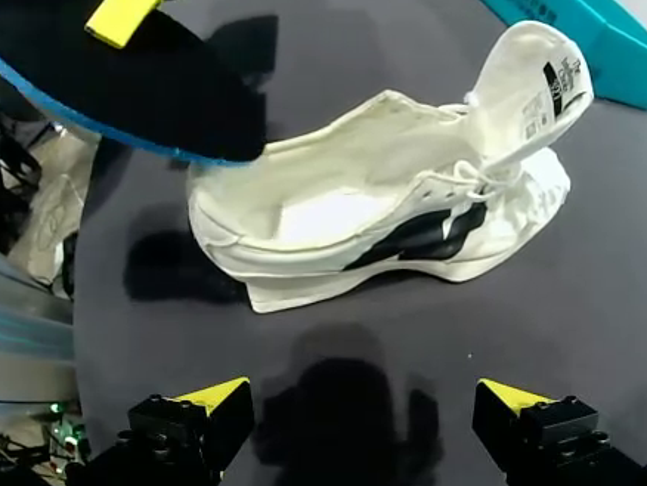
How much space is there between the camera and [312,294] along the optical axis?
221 millimetres

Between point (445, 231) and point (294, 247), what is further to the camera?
point (445, 231)

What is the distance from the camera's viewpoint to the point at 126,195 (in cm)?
28.4

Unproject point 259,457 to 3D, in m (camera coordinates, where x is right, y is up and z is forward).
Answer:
(-0.054, -0.158, 0.190)

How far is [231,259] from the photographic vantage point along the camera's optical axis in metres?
0.166

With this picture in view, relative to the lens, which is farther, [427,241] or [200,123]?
[427,241]

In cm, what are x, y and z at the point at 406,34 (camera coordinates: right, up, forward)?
(10.4, 29.6, 35.5)

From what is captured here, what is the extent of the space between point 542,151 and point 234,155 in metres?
0.234

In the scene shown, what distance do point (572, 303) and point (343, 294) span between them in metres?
0.210

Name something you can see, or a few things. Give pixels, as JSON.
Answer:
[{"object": "shoe", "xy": [374, 204]}, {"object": "insole", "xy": [93, 64]}]

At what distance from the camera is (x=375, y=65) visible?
32.6 cm

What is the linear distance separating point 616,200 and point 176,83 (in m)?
0.431

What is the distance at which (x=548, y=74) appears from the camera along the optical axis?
0.105 m

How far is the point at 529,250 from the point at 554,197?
0.199 ft

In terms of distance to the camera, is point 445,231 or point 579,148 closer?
point 445,231

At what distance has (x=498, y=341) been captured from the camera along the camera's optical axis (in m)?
0.208

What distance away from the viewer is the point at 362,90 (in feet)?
1.016

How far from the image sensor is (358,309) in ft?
0.743
